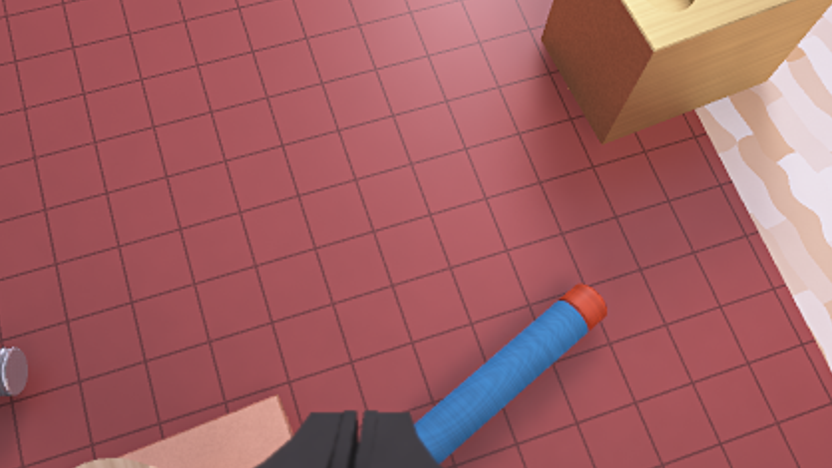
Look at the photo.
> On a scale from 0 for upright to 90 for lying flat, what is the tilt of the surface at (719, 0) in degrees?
90°
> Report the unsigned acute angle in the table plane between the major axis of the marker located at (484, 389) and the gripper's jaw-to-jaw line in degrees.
41°
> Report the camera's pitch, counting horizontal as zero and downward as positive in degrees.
67°
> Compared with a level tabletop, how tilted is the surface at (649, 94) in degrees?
90°
